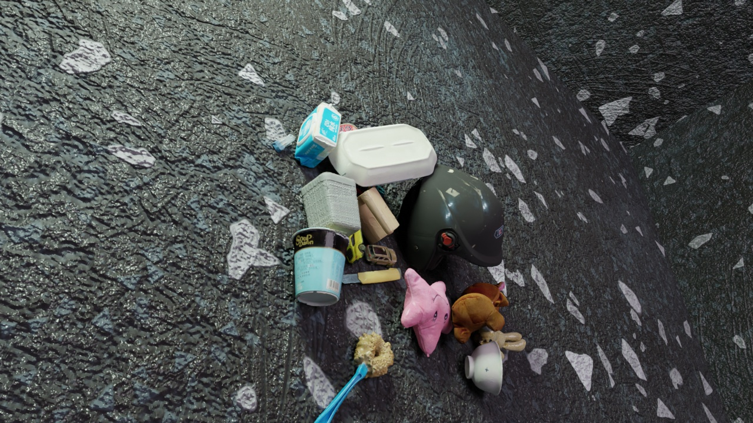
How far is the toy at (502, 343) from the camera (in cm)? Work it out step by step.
Opposite edges: (479, 338), (525, 346)
True span ≈ 11.5 cm
Span in the image = √((525 − 479)² + (346 − 338)²) = 47 px
Focal length ≈ 540 px
Depth = focal length × true span / span in the image = 540 × 11.5 / 47 = 132.1 cm
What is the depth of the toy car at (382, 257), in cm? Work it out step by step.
Opposite edges: (363, 252), (397, 258)
True span ≈ 7.5 cm
Span in the image = √((397 − 363)² + (258 − 252)²) = 35 px
Depth = focal length × true span / span in the image = 540 × 7.5 / 35 = 115.7 cm
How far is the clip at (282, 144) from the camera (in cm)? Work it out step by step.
Opposite edges: (274, 148), (294, 136)
True span ≈ 5.1 cm
Span in the image = √((294 − 274)² + (148 − 136)²) = 23 px
Depth = focal length × true span / span in the image = 540 × 5.1 / 23 = 119.7 cm
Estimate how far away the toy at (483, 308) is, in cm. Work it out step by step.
Opposite edges: (466, 288), (466, 342)
True span ≈ 12.5 cm
Span in the image = 342 − 288 = 54 px
Depth = focal length × true span / span in the image = 540 × 12.5 / 54 = 125.0 cm
